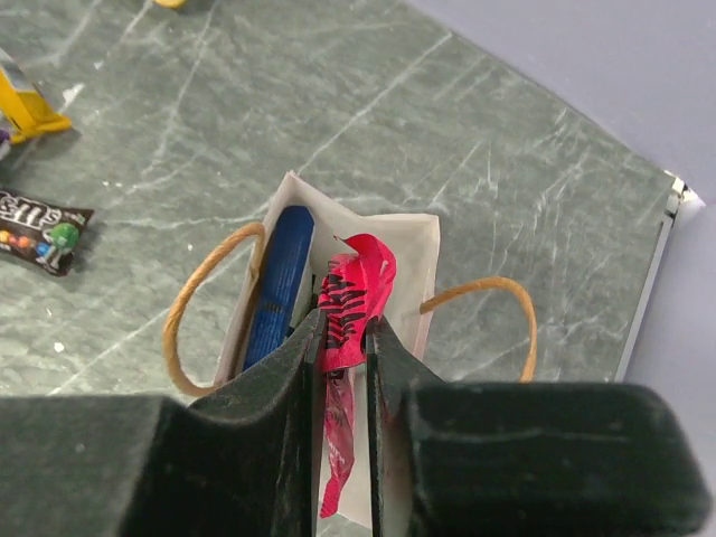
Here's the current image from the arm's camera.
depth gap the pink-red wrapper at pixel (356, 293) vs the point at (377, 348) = 44mm
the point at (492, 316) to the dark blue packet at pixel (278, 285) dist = 282mm
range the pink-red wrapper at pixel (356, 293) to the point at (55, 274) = 316mm
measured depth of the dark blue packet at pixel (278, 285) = 230mm
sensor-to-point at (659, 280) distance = 538mm
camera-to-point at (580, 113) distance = 519mm
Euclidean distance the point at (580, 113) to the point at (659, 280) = 227mm
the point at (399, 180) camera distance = 453mm
